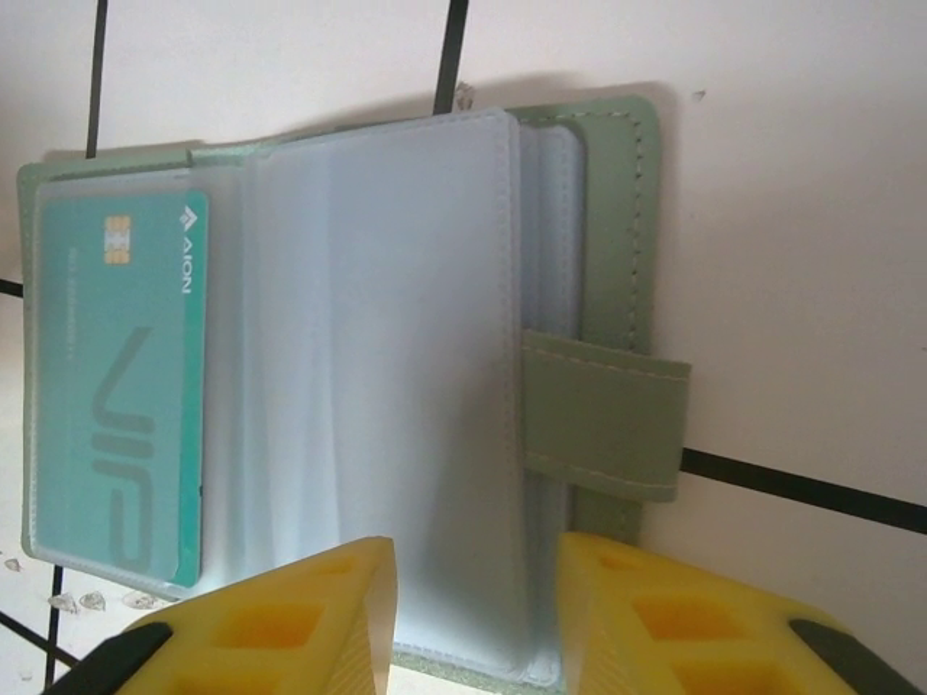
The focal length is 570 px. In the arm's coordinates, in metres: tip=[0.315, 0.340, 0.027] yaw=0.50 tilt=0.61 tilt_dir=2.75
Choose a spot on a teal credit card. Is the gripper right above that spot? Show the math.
Teal credit card: at (120, 264)
Where the gripper would land: (485, 556)
Error right in the picture ≈ -0.087 m
Error up in the picture ≈ 0.056 m
Picture right, in the arm's axes = (cos(yaw), sin(yaw)) = (cos(0.50), sin(0.50)) = (0.878, 0.479)
Picture up, in the arm's axes = (-sin(yaw), cos(yaw)) = (-0.479, 0.878)
Move = error right · picture right + error up · picture up = -0.087 · (0.878, 0.479) + 0.056 · (-0.479, 0.878) = (-0.103, 0.007) m
New position = tip + move = (0.315, 0.340) + (-0.103, 0.007) = (0.212, 0.347) m
Distance to move = √((-0.103)² + 0.007²) = 0.103 m
Lined up (within 0.02 m)? 0.103 ≥ 0.02, so no
